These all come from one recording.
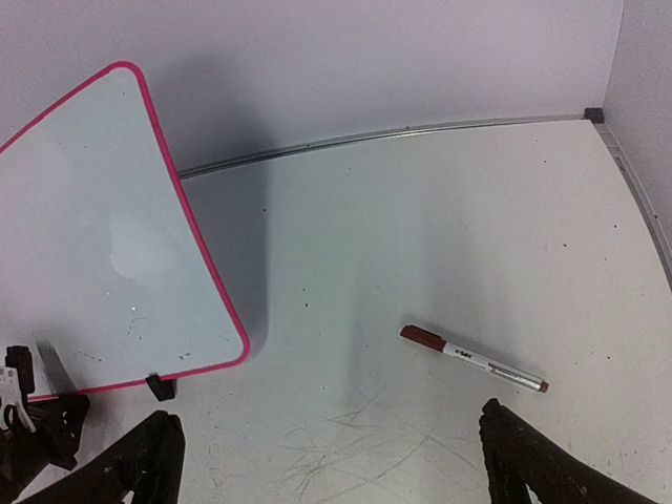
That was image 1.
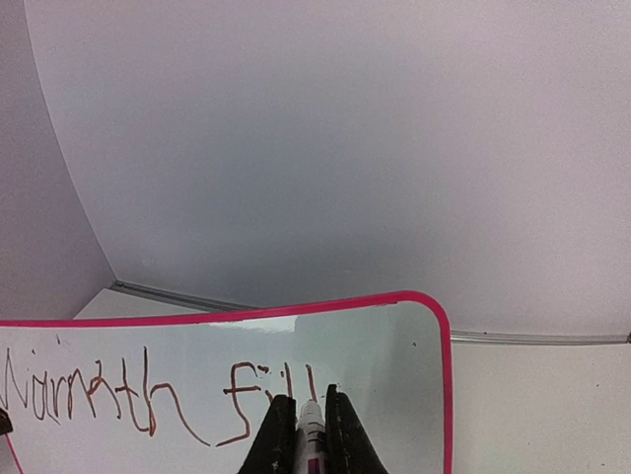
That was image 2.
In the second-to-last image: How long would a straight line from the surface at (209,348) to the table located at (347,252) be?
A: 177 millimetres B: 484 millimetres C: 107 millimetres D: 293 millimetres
A
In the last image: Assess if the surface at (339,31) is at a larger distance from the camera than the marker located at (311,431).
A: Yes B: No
A
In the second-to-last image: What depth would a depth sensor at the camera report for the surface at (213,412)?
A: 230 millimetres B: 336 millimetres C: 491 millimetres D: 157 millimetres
B
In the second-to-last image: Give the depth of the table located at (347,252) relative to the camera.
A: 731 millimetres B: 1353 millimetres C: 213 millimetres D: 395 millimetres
D
